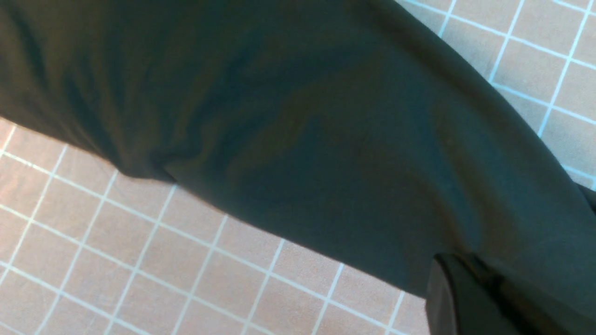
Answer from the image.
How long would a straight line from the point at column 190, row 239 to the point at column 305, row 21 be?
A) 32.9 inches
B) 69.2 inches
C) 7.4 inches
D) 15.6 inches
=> C
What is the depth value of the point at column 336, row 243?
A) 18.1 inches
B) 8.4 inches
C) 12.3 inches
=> C
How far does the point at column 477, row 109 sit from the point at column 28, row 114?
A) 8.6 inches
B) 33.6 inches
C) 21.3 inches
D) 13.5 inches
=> D
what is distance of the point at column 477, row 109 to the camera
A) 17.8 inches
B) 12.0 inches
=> B
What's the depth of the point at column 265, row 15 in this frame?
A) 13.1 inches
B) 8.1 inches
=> A
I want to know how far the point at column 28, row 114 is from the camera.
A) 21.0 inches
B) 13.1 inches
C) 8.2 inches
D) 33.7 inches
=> B
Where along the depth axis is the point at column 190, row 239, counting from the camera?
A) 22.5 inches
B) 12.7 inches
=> B
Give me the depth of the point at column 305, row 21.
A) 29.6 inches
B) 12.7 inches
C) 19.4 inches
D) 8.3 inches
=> B
